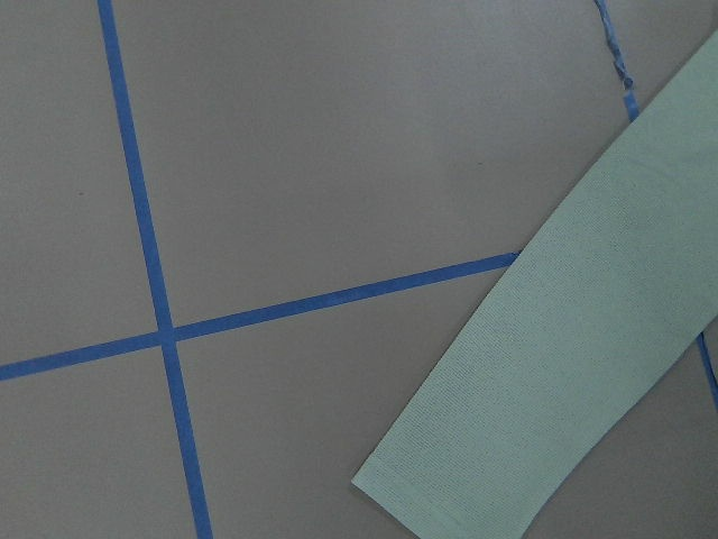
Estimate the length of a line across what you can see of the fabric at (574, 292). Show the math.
Actual size ≈ 14.7 cm
Edges: (524, 250), (666, 369)
Size in the image = √((666 − 524)² + (369 − 250)²) = 185 px
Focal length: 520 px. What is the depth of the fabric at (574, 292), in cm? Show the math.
Distance = focal length × actual size / size in the image = 520 × 14.7 / 185 = 41.3 cm
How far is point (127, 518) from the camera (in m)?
0.352
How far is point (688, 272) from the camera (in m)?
0.424
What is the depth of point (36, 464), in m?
0.350
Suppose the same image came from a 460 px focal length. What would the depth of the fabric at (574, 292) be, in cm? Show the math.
Distance = focal length × actual size / size in the image = 460 × 14.7 / 185 = 36.6 cm
